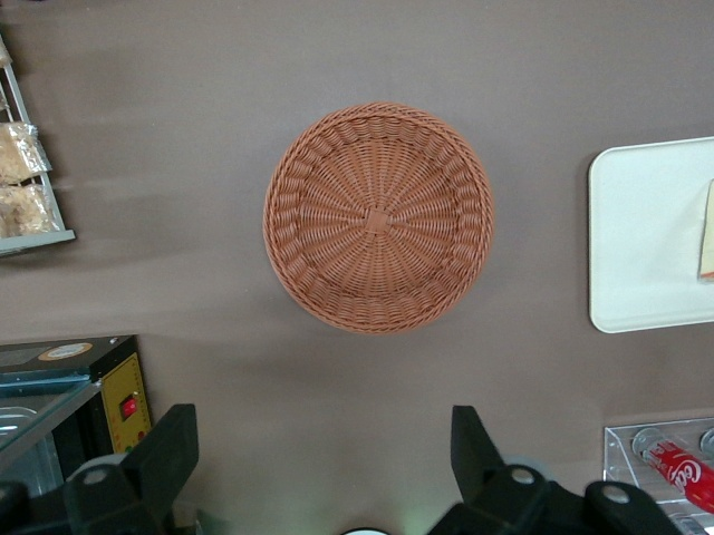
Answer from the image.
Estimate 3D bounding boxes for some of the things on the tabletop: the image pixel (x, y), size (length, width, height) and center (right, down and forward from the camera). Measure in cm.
round wicker basket: [378, 216]; [28.3, 28.1, 5.8]; [2.7, -5.9, 57.5] cm

